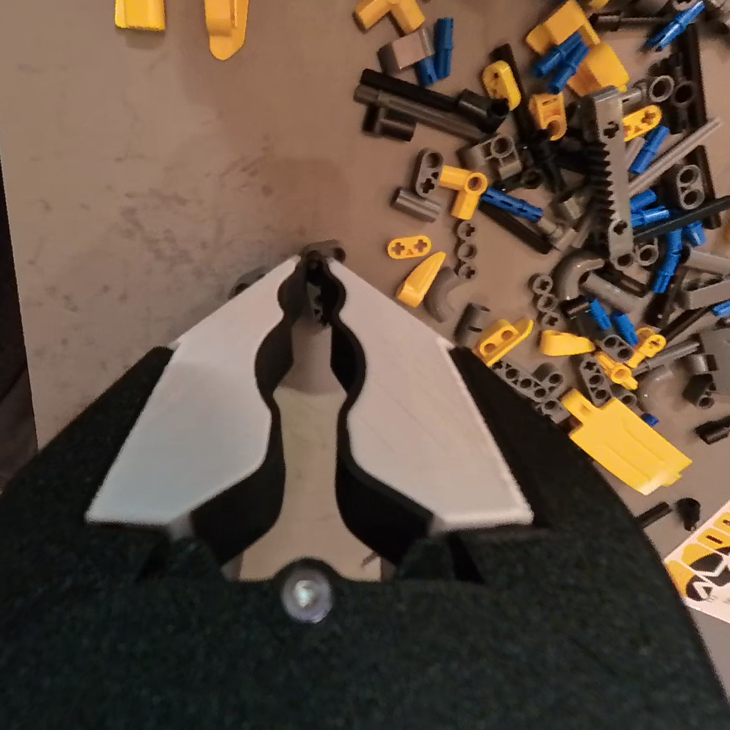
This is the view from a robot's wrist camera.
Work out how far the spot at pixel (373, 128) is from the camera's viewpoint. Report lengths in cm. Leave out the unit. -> 13.7
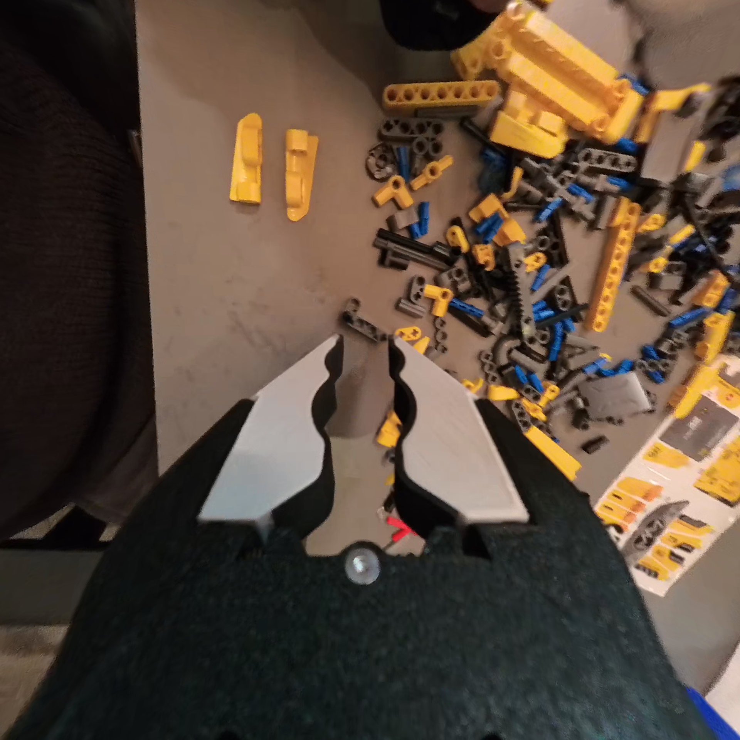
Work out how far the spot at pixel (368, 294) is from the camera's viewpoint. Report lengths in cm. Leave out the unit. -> 17.8
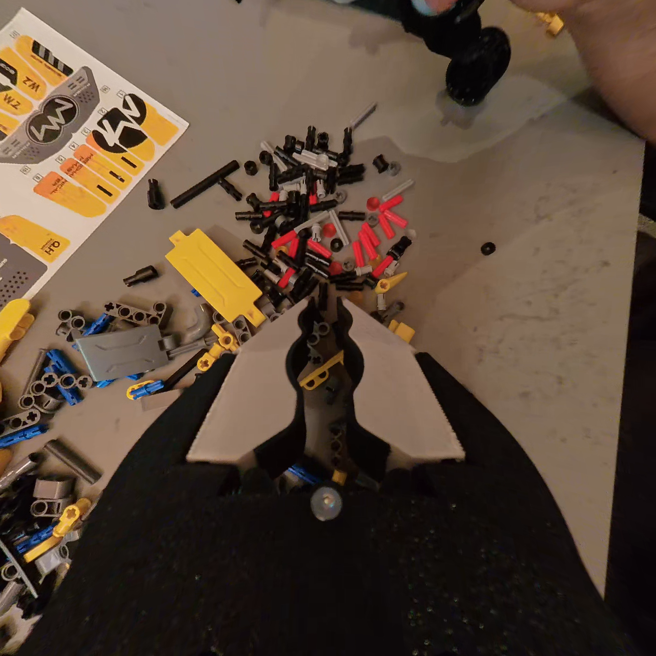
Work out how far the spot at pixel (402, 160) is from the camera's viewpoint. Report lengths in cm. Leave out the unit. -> 18.0
